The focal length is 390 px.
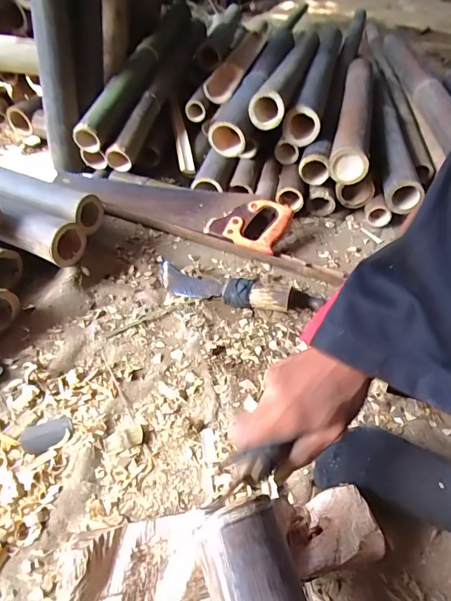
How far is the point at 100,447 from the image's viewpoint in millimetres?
486

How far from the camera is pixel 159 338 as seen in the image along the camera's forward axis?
0.613 metres

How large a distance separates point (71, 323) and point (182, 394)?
221mm

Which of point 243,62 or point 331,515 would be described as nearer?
point 331,515

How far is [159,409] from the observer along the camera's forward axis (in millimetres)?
529

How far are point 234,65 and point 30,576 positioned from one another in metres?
1.111

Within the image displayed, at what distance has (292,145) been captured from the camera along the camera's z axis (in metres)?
0.849

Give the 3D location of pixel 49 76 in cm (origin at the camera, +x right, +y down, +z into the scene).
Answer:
(-36.0, -45.8, 80.6)

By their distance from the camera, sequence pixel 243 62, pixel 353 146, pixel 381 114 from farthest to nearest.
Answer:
pixel 243 62 > pixel 381 114 > pixel 353 146

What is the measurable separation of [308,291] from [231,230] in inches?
7.30

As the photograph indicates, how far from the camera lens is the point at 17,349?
1.944 ft

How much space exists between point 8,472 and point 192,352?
272 mm

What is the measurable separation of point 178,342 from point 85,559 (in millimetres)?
305

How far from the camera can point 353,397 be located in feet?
1.129

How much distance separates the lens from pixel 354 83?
926mm

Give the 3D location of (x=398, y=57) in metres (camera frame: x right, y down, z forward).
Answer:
(0.476, -0.669, 1.082)

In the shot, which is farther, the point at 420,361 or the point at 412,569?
the point at 412,569

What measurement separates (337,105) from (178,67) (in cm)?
40.4

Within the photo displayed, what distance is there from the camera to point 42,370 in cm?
55.8

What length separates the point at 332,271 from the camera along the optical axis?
734 mm

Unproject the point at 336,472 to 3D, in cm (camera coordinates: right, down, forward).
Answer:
(12.8, 19.9, 45.6)

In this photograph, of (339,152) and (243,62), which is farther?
(243,62)

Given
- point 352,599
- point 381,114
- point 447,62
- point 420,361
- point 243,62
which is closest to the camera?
point 420,361
